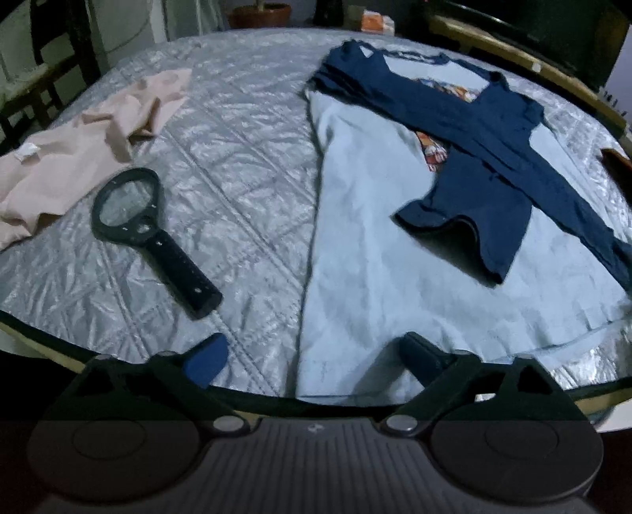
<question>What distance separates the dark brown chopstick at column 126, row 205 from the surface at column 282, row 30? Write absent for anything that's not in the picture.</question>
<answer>absent</answer>
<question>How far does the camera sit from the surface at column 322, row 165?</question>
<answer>roughly 23.4 cm</answer>
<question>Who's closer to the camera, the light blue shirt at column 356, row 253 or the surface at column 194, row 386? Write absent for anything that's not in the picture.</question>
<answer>the surface at column 194, row 386</answer>
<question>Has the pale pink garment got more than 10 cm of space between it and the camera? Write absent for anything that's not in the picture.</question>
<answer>yep</answer>
